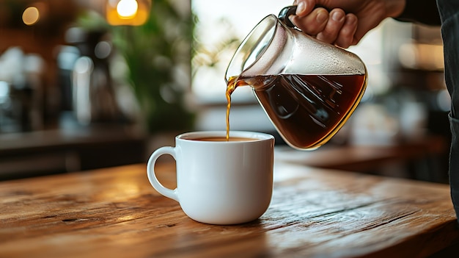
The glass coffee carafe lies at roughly 75.6 centimetres from the camera.
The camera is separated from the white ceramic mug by 73.1 centimetres.
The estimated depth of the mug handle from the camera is 78.1 centimetres.
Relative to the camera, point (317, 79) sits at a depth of 75.9 centimetres.
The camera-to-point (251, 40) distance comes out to 82.7 centimetres.
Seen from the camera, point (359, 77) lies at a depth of 78.0 centimetres.
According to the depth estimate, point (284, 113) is 77.4 centimetres from the camera.
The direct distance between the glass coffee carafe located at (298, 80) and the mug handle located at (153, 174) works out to 16.8 centimetres.
